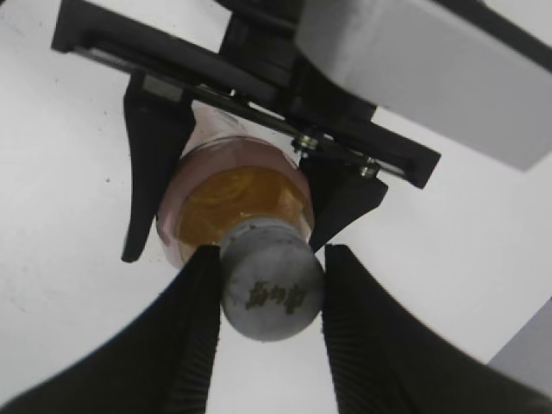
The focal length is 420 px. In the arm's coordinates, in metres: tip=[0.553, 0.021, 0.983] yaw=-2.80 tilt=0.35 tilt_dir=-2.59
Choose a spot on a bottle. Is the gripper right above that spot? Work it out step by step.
Bottle: at (238, 196)
Where the gripper would land: (274, 279)
Error right in the image ≈ -0.003 m
Error up in the image ≈ 0.017 m
Image right, in the arm's axes = (cos(yaw), sin(yaw)) = (cos(-2.80), sin(-2.80)) = (-0.942, -0.335)
Image up, in the arm's axes = (-sin(yaw), cos(yaw)) = (0.335, -0.942)
Move = error right * image right + error up * image up = -0.003 * (-0.942, -0.335) + 0.017 * (0.335, -0.942) = (0.009, -0.015) m
Goal = tip + move = (0.553, 0.021) + (0.009, -0.015) = (0.562, 0.006) m
Distance to move = sqrt(0.009^2 + (-0.015)^2) = 0.017 m
Lined up (within 0.02 m)? 0.017 < 0.02, so yes
